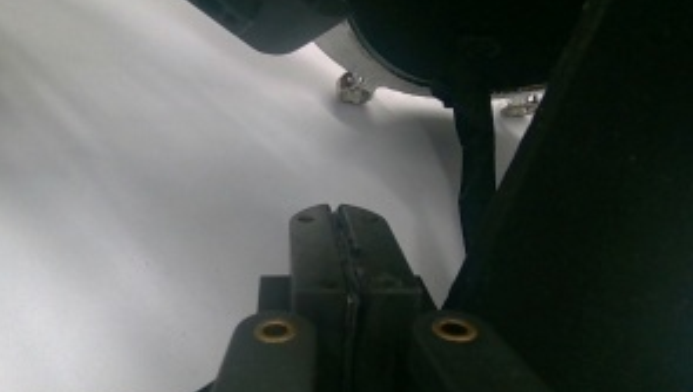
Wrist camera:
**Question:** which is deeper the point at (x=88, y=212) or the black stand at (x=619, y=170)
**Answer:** the point at (x=88, y=212)

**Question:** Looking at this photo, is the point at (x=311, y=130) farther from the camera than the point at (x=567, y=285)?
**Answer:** yes

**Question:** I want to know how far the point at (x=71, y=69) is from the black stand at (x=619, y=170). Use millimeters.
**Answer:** 154 mm

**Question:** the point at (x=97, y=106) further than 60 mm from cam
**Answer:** yes

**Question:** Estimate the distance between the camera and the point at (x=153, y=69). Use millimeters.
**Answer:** 165 mm

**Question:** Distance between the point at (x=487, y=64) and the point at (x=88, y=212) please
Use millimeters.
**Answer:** 115 mm

